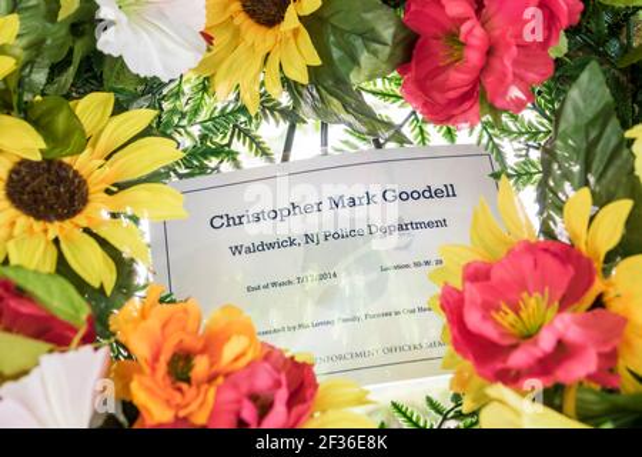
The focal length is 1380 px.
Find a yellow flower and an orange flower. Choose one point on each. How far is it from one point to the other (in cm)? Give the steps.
Yellow flower: pixel (481, 252), depth ≈ 81.9 cm
Orange flower: pixel (181, 356), depth ≈ 76.4 cm
Gap across the image ≈ 18.1 cm
Depth gap = 81.9 - 76.4 = 5.5 cm
Distance = √(gap across the image² + depth gap²) = √(18.1² + 5.5²) = 18.9 cm
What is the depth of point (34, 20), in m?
0.883
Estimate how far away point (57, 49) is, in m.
0.894
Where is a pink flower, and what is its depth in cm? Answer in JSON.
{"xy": [532, 319], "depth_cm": 76.2}
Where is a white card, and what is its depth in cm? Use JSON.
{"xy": [331, 252], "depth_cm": 90.2}
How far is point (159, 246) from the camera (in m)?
0.912
